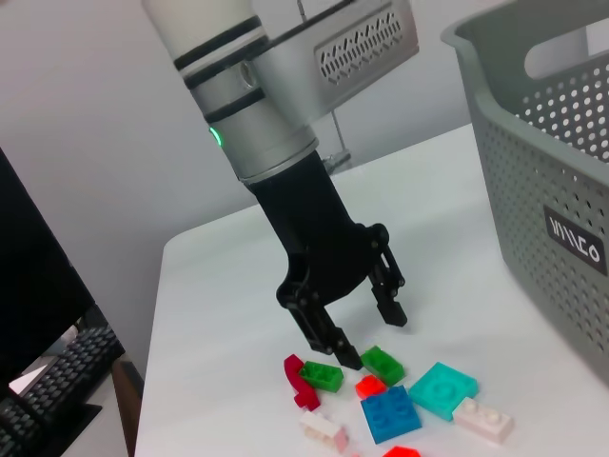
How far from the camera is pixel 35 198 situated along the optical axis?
0.731 metres

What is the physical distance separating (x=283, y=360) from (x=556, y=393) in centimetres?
20.5

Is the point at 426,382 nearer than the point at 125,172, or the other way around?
the point at 426,382

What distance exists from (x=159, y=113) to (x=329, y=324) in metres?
0.428

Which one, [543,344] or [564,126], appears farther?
[564,126]

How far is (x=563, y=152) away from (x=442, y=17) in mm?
476

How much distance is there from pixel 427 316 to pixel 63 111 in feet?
1.610

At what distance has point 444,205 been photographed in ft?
1.959

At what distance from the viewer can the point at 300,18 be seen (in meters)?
0.668

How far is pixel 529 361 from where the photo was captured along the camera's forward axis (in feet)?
1.264

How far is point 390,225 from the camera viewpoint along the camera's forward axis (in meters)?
0.598

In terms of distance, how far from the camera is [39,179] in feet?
2.355

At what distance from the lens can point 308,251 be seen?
14.03 inches

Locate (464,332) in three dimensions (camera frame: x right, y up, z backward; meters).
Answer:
(0.114, -0.075, -0.427)

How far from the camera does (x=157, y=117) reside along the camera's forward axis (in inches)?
27.71

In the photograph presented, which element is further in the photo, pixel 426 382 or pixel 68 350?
pixel 68 350

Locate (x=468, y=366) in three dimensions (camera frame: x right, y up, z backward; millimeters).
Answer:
(109, -93, -398)
